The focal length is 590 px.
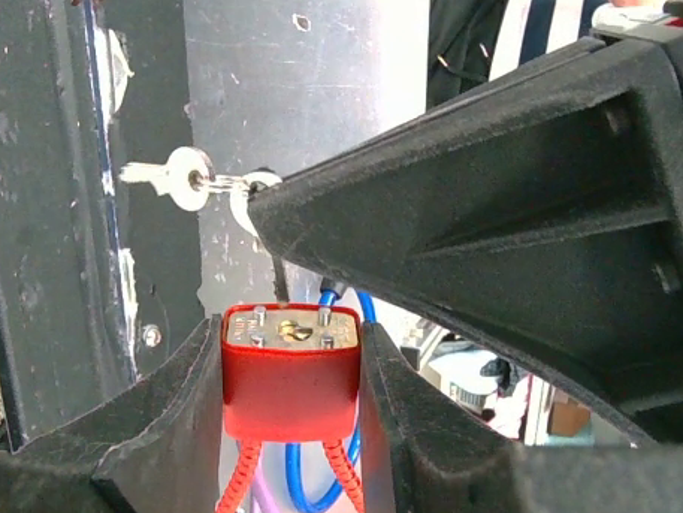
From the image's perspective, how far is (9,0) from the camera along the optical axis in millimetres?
210

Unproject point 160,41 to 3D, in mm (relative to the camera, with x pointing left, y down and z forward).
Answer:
(87, -104, 280)

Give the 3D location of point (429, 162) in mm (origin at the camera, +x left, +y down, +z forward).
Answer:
(-16, -18, 110)

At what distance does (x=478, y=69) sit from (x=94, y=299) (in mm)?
794

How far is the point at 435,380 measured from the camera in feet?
6.701

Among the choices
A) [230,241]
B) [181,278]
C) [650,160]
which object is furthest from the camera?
[230,241]

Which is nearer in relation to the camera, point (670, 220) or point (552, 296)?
point (670, 220)

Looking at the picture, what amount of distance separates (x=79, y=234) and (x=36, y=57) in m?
0.073

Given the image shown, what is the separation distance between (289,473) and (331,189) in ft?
1.280

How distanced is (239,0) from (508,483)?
34.9cm

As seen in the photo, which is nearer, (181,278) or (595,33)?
(595,33)

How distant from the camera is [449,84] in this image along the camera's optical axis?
3.019 feet

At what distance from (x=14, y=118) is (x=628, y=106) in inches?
8.36

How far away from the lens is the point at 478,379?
1919 mm

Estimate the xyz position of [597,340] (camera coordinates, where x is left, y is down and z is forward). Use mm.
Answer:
(-51, 17, 117)

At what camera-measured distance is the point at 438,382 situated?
6.701 ft

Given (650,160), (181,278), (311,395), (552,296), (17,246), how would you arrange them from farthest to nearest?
1. (181,278)
2. (17,246)
3. (311,395)
4. (552,296)
5. (650,160)

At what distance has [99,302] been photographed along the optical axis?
0.265 m

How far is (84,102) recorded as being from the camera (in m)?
0.244

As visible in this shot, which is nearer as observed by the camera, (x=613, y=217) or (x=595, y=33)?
(x=613, y=217)

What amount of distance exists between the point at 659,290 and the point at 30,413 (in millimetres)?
237

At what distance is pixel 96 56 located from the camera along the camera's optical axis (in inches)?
9.71

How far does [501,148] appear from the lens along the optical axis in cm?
10.5
